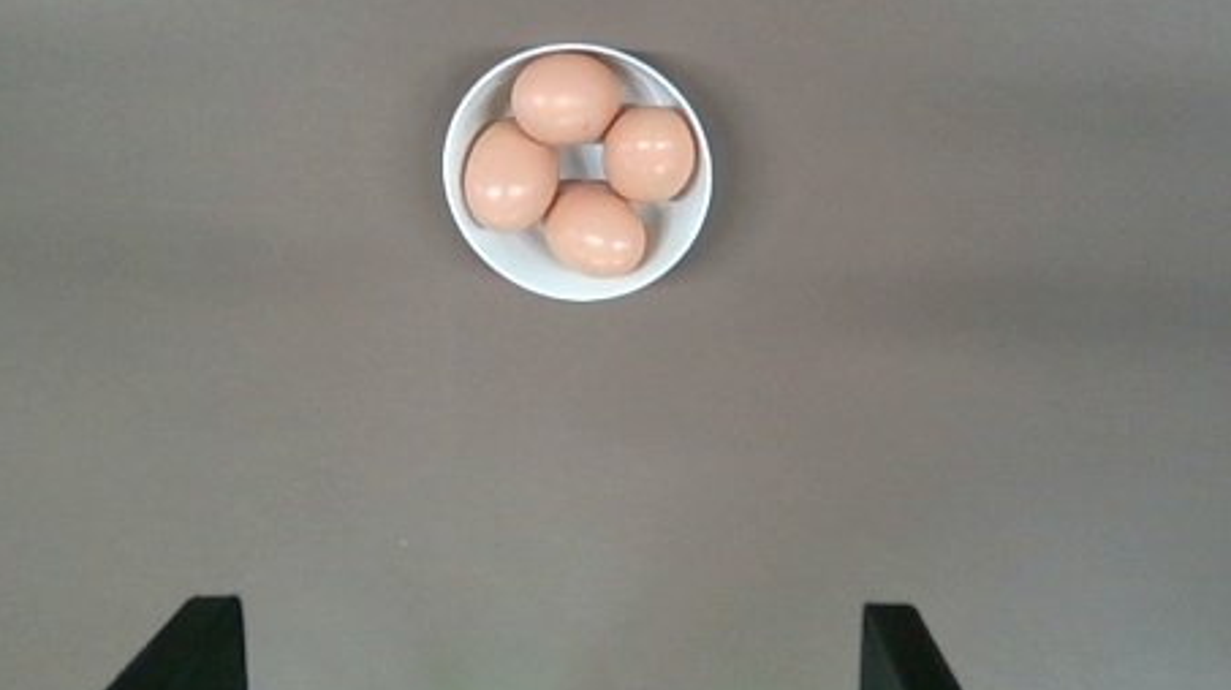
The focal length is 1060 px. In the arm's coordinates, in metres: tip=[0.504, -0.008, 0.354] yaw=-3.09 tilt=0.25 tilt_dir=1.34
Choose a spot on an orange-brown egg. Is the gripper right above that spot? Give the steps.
Orange-brown egg: at (599, 237)
Going straight down, the gripper lands at: (649, 128)
Error right in the image ≈ -0.023 m
Error up in the image ≈ -0.048 m
Image right, in the arm's axes = (cos(yaw), sin(yaw)) = (cos(-3.09), sin(-3.09)) = (-0.999, -0.052)
Image up, in the arm's axes = (-sin(yaw), cos(yaw)) = (0.052, -0.999)
Move = error right · image right + error up · image up = -0.023 · (-0.999, -0.052) + (-0.048) · (0.052, -0.999) = (0.020, 0.049) m
Goal = tip + move = (0.504, -0.008) + (0.020, 0.049) = (0.524, 0.041) m
Distance to move = √(0.020² + 0.049²) = 0.053 m
Lined up (within 0.02 m)? 0.053 ≥ 0.02, so no
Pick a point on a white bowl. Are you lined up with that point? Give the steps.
White bowl: at (520, 253)
Going straight down, the gripper lands at: (649, 128)
Error right in the image ≈ -0.060 m
Error up in the image ≈ -0.061 m
Image right, in the arm's axes = (cos(yaw), sin(yaw)) = (cos(-3.09), sin(-3.09)) = (-0.999, -0.052)
Image up, in the arm's axes = (-sin(yaw), cos(yaw)) = (0.052, -0.999)
Move = error right · image right + error up · image up = -0.060 · (-0.999, -0.052) + (-0.061) · (0.052, -0.999) = (0.057, 0.064) m
Goal = tip + move = (0.504, -0.008) + (0.057, 0.064) = (0.561, 0.056) m
Distance to move = √(0.057² + 0.064²) = 0.086 m
Lined up (within 0.02 m)? 0.086 ≥ 0.02, so no
